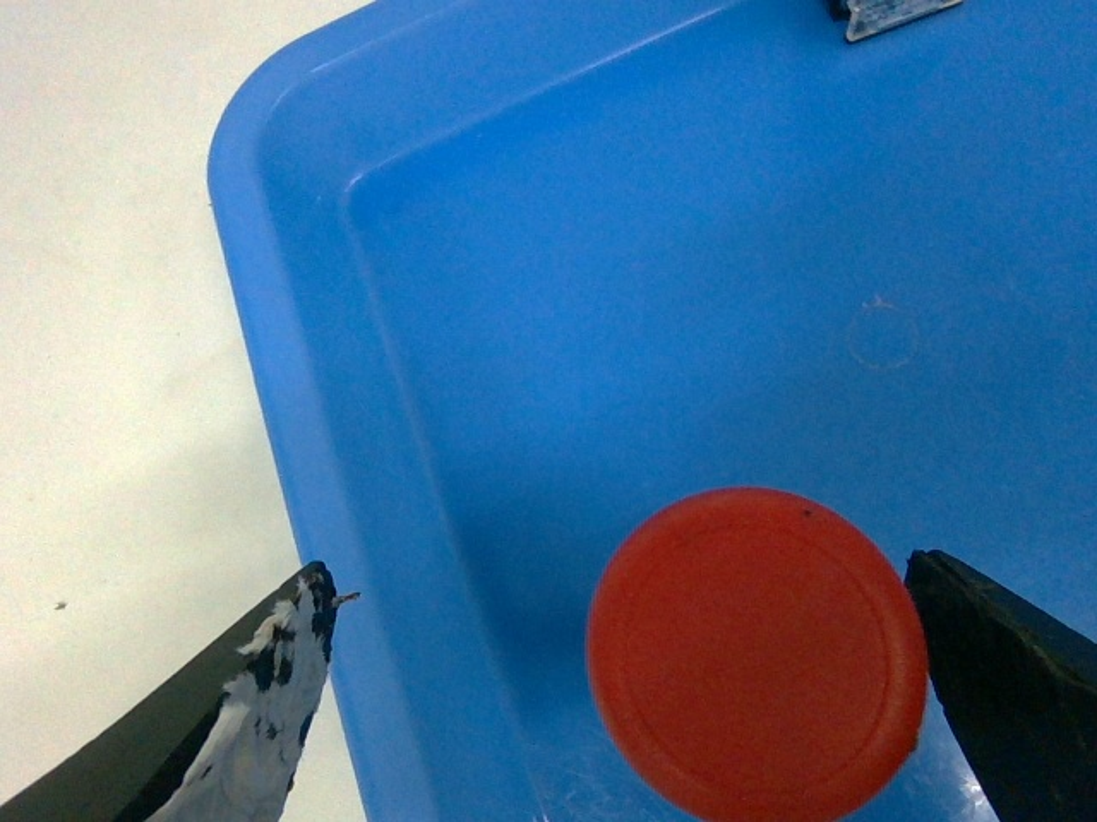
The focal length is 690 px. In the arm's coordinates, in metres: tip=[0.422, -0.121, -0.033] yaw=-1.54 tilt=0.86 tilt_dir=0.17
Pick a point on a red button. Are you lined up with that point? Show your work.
Red button: pixel (758, 651)
Where the gripper would land if it went straight down: (623, 584)
Error right in the image ≈ 0.017 m
Error up in the image ≈ -0.010 m
Image right, in the arm's axes = (cos(yaw), sin(yaw)) = (cos(-1.54), sin(-1.54)) = (0.031, -1.000)
Image up, in the arm's axes = (-sin(yaw), cos(yaw)) = (1.000, 0.031)
Move = error right * image right + error up * image up = 0.017 * (0.031, -1.000) + (-0.010) * (1.000, 0.031) = (-0.009, -0.017) m
Target = tip + move = (0.422, -0.121) + (-0.009, -0.017) = (0.413, -0.138) m
Length of the move = sqrt((-0.009)^2 + (-0.017)^2) = 0.019 m
Lined up (within 0.02 m)? 0.019 < 0.02, so yes
